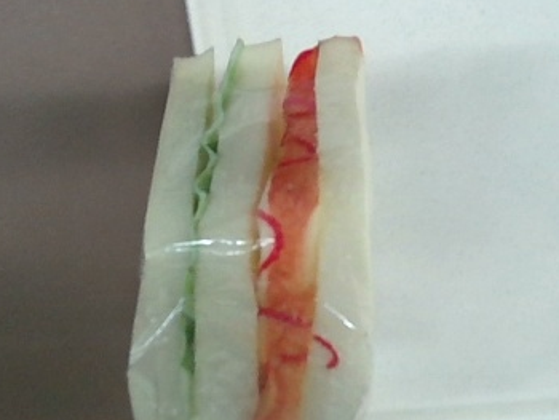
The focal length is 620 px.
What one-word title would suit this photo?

Sandwich

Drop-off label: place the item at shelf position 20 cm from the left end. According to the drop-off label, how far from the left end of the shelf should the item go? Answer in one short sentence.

It should go 20 cm from the left end.

Which object, the spot at (x=427, y=93) or the sandwich located at (x=256, y=275), has more distance to the camera? Answer in a sentence.

The spot at (x=427, y=93), it's more distant.

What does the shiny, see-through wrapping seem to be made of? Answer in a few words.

Clear plastic film.

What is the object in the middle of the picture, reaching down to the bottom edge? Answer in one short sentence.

It is a layered sandwich in clear wrapping.

